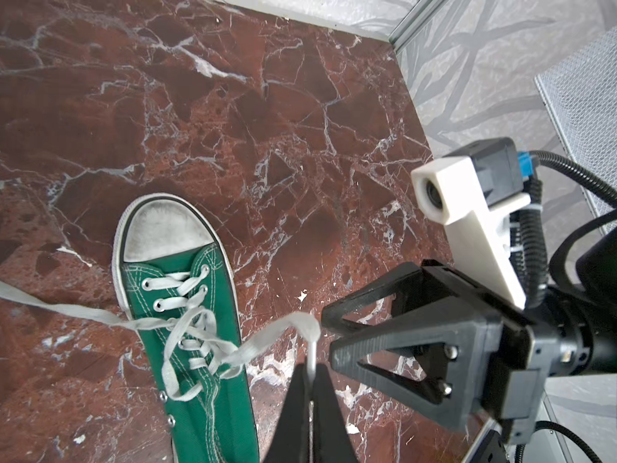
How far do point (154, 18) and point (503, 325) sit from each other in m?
0.436

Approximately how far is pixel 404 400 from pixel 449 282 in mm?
72

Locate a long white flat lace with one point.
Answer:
(267, 338)

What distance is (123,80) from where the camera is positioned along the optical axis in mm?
275

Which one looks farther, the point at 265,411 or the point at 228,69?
the point at 228,69

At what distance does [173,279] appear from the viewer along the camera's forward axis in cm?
21.9

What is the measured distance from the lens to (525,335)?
0.410 ft

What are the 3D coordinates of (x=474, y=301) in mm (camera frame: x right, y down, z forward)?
(93, 37, 144)

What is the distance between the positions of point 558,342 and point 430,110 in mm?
604

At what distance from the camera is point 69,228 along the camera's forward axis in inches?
8.90

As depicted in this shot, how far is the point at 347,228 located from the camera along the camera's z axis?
15.18 inches

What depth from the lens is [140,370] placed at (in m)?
0.227

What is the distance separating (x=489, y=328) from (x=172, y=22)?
428 mm

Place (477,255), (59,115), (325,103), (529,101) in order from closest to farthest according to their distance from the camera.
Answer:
(477,255)
(59,115)
(325,103)
(529,101)

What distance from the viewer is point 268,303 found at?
29.9 centimetres

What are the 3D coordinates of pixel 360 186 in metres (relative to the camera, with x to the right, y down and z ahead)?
(0.084, -0.069, 0.420)

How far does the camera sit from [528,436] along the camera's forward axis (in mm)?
135

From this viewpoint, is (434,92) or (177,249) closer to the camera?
(177,249)
